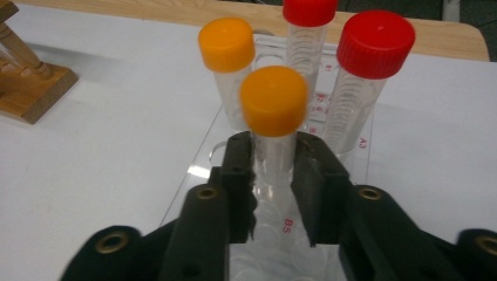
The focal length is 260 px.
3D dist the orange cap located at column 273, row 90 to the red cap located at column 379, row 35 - 0.039 m
